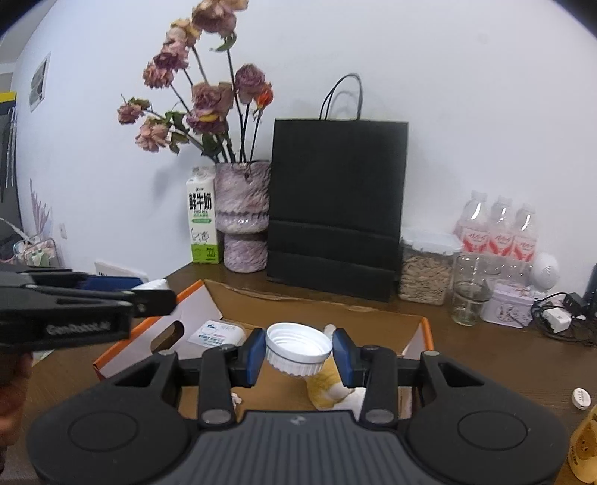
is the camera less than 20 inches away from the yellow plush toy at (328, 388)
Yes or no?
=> Yes
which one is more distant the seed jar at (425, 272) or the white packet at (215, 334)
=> The seed jar
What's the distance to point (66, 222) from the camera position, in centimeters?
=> 106.9 centimeters
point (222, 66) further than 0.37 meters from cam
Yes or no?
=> Yes
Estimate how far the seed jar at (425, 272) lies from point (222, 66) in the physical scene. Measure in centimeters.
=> 68.4 centimeters
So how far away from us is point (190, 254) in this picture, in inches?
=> 31.7 inches
